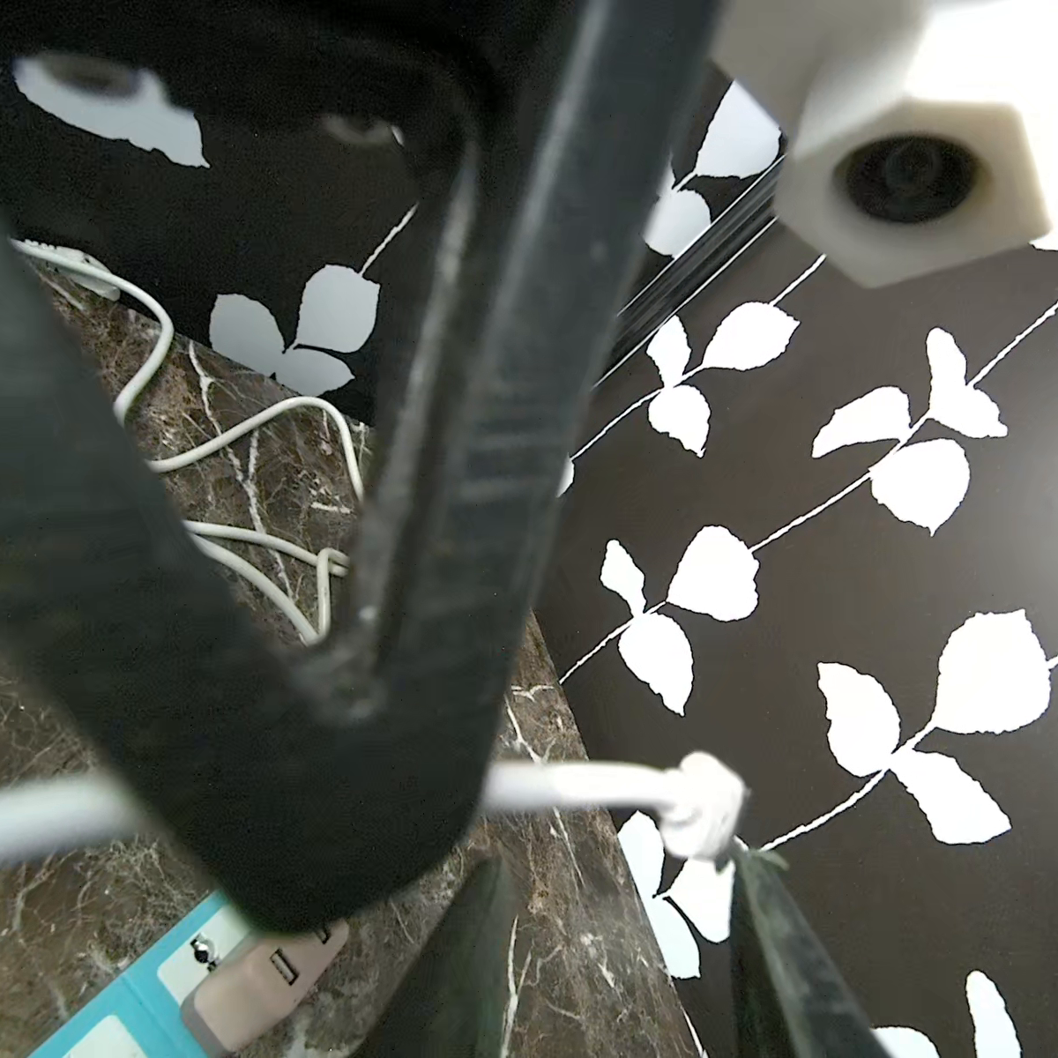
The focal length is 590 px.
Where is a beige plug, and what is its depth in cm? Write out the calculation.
Location: (249, 994)
Edges: (243, 944), (292, 1011)
Apparent span = √((292 − 243)² + (1011 − 944)²) = 83 px
Real span ≈ 2.8 cm
Depth = focal length × real span / apparent span = 590 × 2.8 / 83 = 19.9 cm
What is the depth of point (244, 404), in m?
0.475
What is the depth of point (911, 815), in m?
0.486
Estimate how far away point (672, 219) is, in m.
0.639
